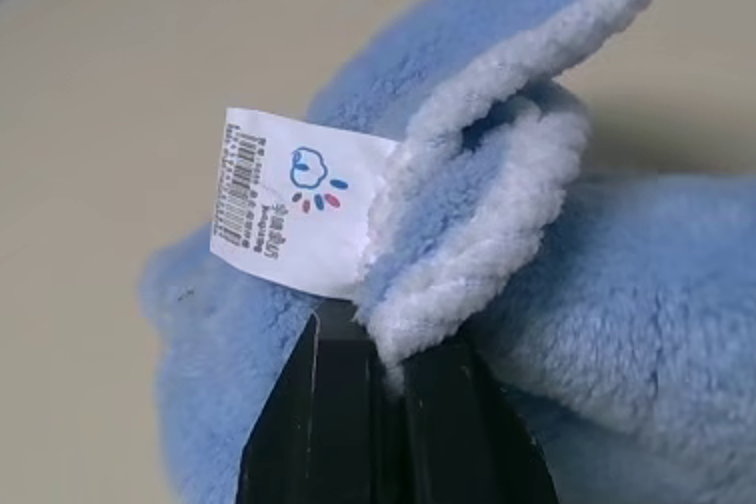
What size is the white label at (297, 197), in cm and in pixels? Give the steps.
True size ~ 2.7 cm
Edge pixels: (279, 284), (313, 124)
Size in the image = sqrt((313 - 279)**2 + (284 - 124)**2) = 164 px
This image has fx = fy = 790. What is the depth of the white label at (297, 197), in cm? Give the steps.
Depth = focal length * true size / size in the image = 790 * 2.7 / 164 = 13.0 cm
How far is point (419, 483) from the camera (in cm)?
8.2
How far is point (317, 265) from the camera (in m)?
0.128
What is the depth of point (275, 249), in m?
0.132
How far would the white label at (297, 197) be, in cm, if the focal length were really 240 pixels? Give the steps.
Depth = focal length * true size / size in the image = 240 * 2.7 / 164 = 4.0 cm
